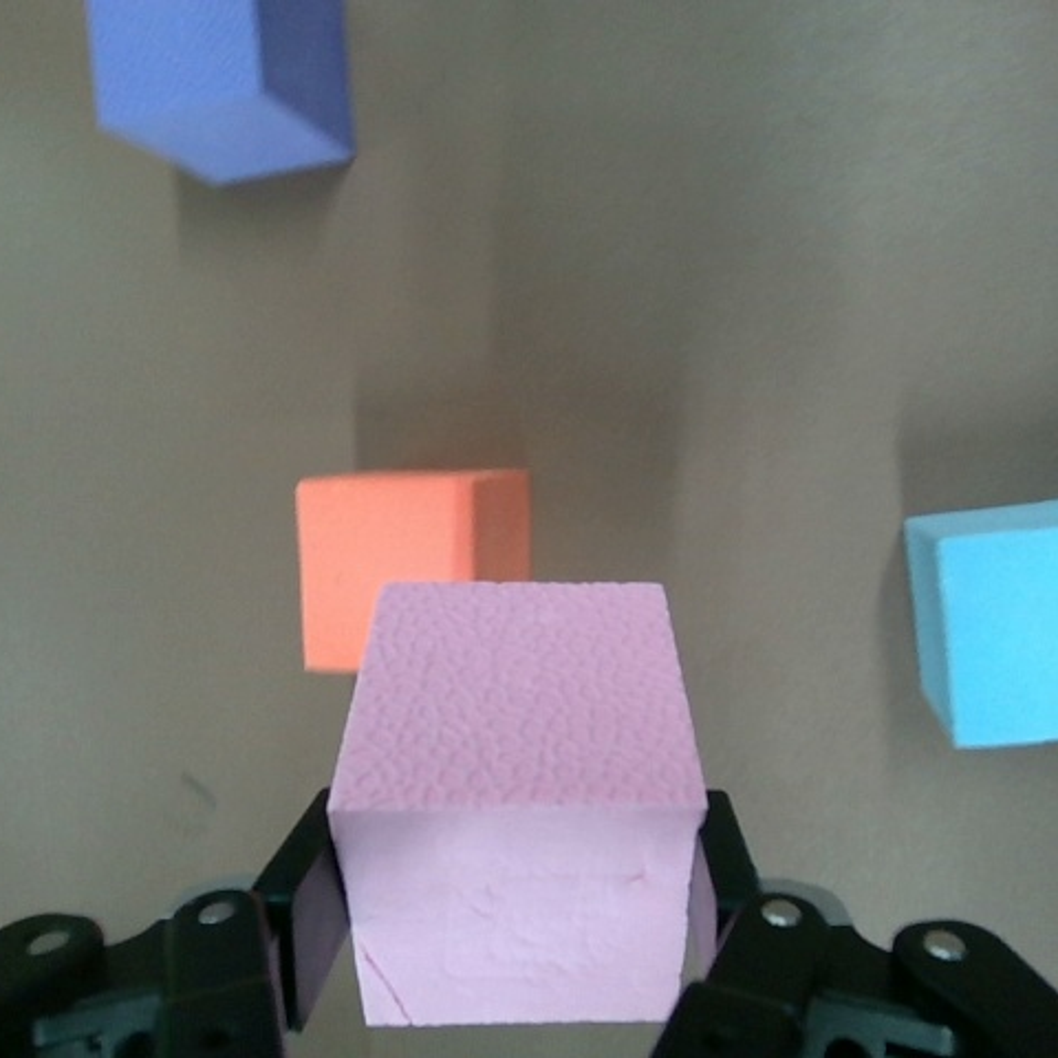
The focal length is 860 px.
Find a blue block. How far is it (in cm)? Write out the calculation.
Position in the image: (228, 87)
Opposite edges: (95, 92), (347, 92)
Span in pixels = 347 - 95 = 252 px
Real span ≈ 8.1 cm
Distance = focal length · real span / span in pixels = 860 · 8.1 / 252 = 27.6 cm
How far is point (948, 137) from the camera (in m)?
0.27
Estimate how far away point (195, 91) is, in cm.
26.4
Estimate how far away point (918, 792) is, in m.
0.30
